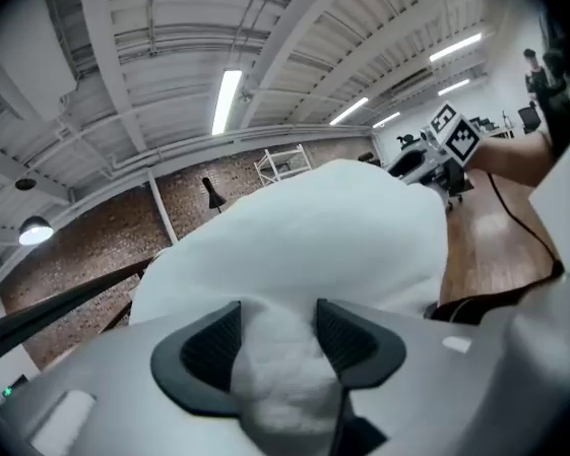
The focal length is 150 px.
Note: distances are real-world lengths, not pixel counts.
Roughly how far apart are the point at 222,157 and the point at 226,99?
5.368 feet

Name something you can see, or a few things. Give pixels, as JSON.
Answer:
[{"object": "pillowcase", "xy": [279, 367]}]

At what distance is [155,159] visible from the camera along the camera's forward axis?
2.038 metres

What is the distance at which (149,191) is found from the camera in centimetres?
221.7

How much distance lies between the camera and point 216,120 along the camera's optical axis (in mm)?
1739

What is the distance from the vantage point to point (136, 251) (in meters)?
2.054

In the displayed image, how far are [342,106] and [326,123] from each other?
2.429 feet

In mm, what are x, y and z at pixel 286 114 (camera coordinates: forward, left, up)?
(3298, -58, 2819)

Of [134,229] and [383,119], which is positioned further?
[383,119]

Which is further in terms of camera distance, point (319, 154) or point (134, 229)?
point (319, 154)

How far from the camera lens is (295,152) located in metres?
3.212

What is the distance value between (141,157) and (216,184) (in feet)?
4.830

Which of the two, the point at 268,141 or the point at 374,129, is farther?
the point at 374,129

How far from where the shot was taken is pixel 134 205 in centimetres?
207.0

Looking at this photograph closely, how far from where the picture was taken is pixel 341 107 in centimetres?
361.6

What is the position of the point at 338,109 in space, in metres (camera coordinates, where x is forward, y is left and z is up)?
(3.729, -1.614, 3.459)

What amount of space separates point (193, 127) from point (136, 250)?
2.513 meters

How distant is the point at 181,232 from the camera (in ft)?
8.167
